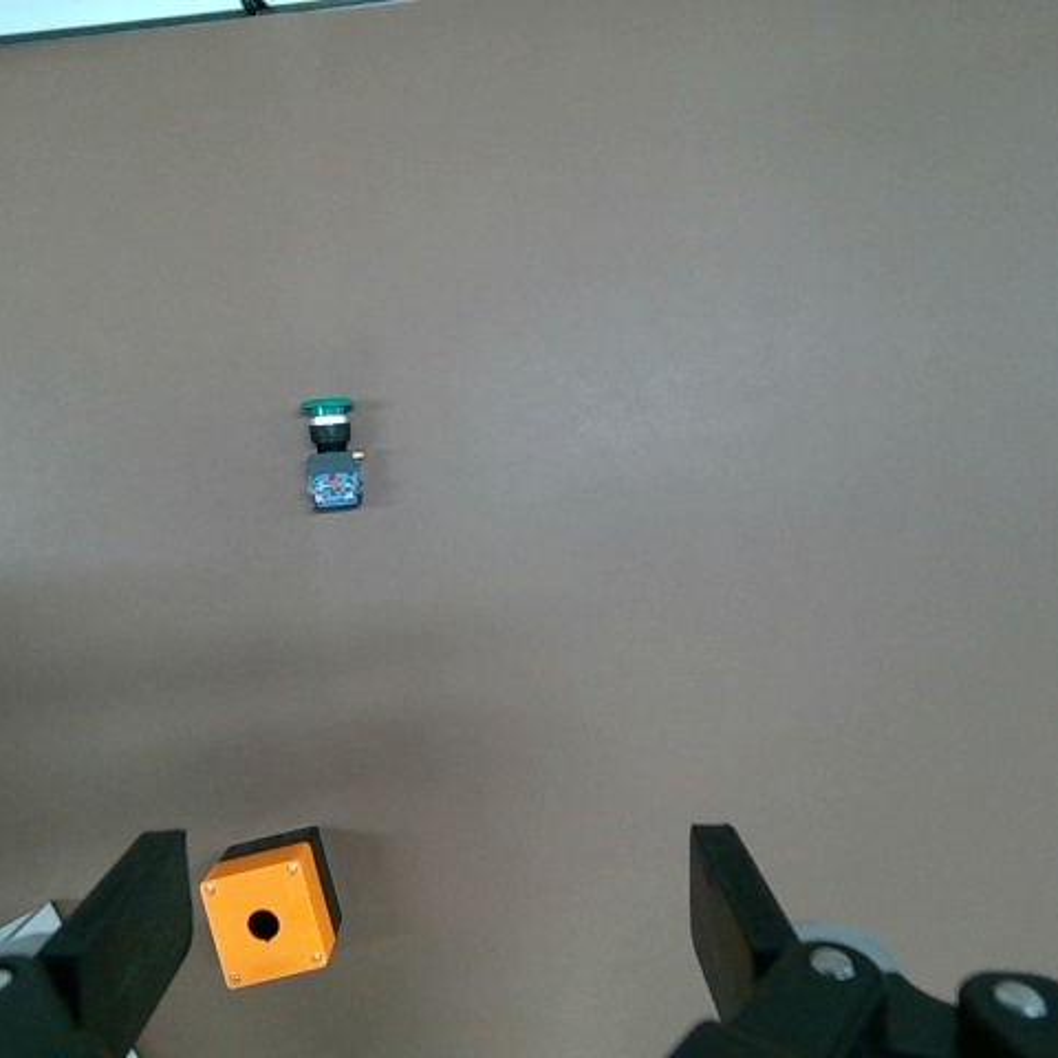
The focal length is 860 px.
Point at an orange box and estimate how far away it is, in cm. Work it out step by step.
Pixel: (267, 893)
Edges: (210, 924), (334, 893)
Apparent size = sqrt((334 - 210)**2 + (924 - 893)**2) = 128 px
Actual size ~ 8.7 cm
Depth = focal length * actual size / apparent size = 860 * 8.7 / 128 = 58.5 cm
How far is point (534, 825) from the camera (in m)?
0.649
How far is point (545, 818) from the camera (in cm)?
64.9
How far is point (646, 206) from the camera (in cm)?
62.5
